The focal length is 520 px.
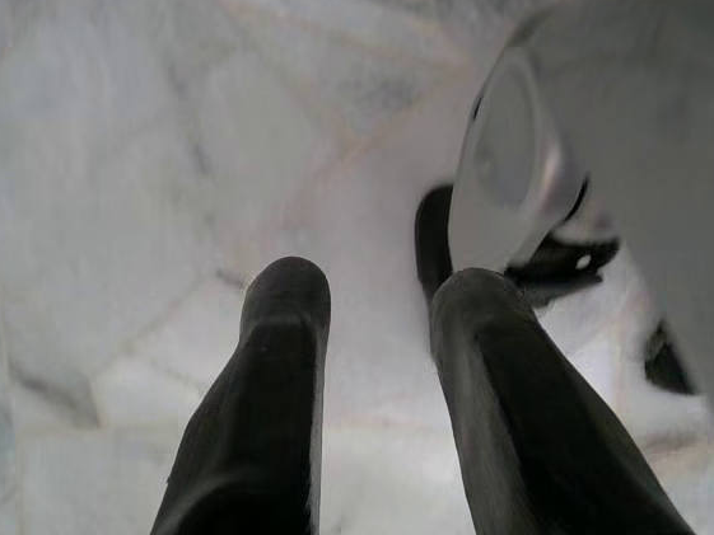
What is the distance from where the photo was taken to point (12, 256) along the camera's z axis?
570 millimetres

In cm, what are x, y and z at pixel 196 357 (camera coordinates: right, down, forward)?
(-18.0, 10.2, 57.8)

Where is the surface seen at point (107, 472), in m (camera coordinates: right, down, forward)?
(-0.291, 0.240, 0.595)

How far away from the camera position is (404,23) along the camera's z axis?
1.735 ft

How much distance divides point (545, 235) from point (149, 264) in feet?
1.497

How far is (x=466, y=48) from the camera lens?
53.0 centimetres

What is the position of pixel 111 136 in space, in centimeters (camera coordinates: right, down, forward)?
(-26.5, -14.1, 55.4)

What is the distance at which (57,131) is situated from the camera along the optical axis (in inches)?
21.81

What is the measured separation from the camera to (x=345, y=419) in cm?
57.9

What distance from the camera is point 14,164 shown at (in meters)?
0.559

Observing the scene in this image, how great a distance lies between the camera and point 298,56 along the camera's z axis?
537mm

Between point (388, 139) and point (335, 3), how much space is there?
0.485 ft

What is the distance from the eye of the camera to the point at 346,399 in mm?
577

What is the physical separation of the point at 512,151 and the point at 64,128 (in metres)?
0.511

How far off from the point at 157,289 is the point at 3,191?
201mm

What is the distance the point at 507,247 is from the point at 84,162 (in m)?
0.488

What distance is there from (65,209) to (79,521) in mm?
369

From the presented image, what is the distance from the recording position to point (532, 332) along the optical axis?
7.7 cm

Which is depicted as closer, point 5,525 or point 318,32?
point 318,32
